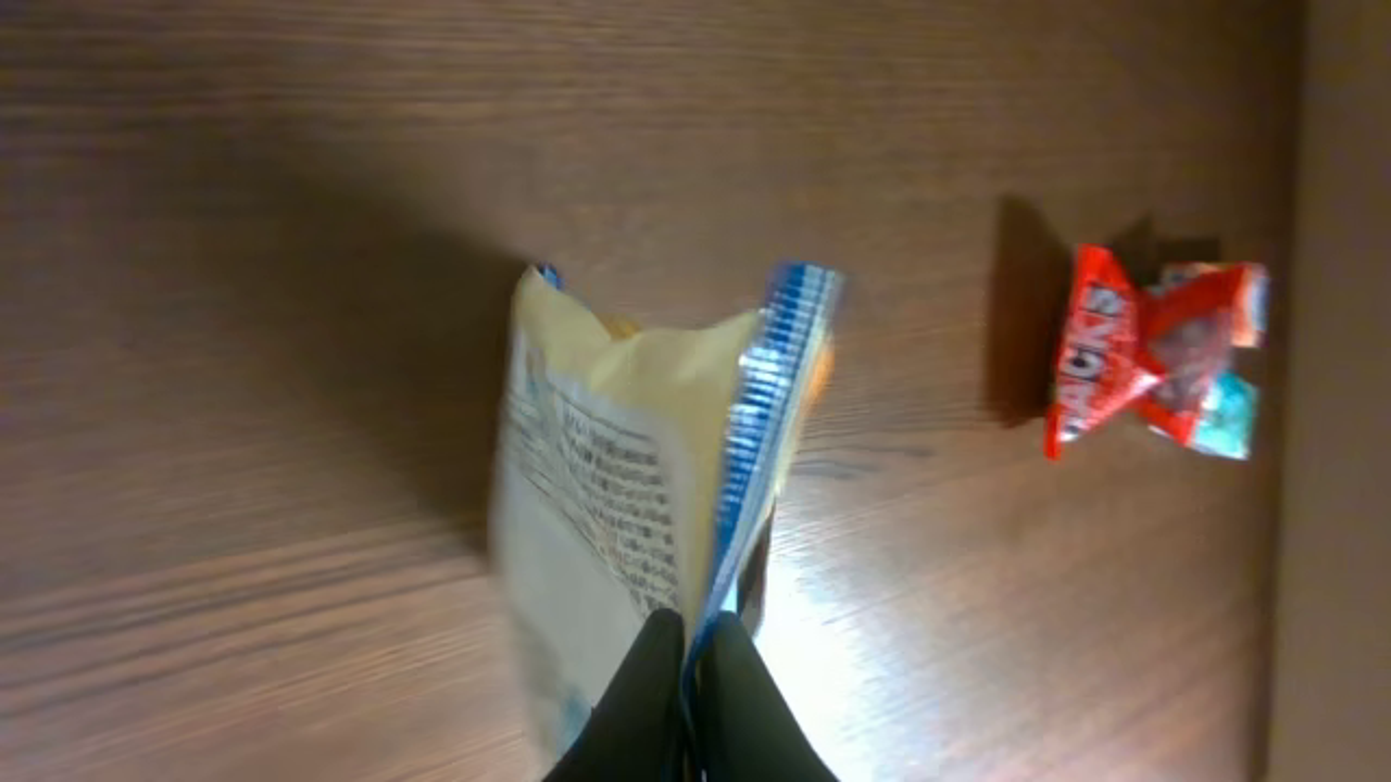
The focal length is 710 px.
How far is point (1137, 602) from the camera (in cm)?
48.4
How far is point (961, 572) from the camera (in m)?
0.40
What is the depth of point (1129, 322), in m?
0.38
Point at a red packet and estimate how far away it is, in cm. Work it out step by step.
Pixel: (1103, 379)
Edge pixels: (1061, 350), (1153, 366)
Size in the image = sqrt((1153 - 1061)^2 + (366 - 350)^2) = 93 px
Physical size: about 4.7 cm
Depth = focal length * physical size / size in the image = 710 * 4.7 / 93 = 35.9 cm
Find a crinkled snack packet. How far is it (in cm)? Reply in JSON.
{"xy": [631, 478], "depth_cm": 12.7}
